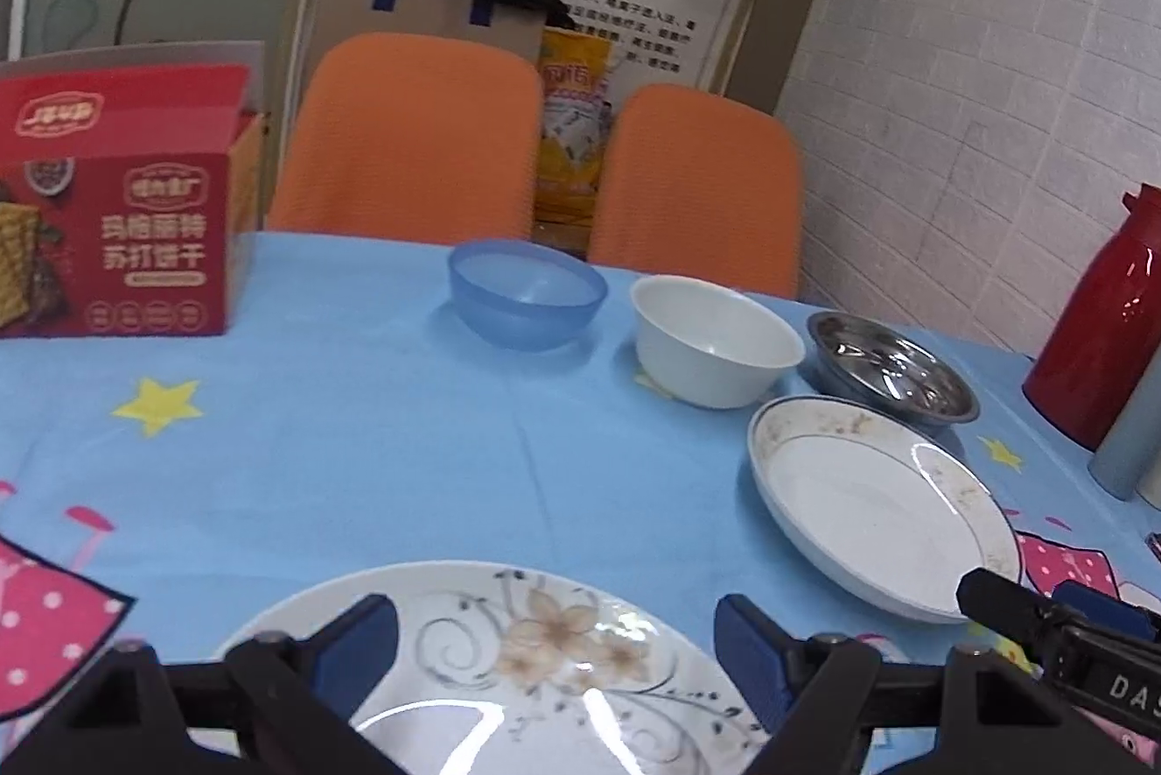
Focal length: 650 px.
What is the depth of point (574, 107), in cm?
117.1
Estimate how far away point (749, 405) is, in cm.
41.6
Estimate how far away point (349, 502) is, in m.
0.261
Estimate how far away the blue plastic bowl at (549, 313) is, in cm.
37.7
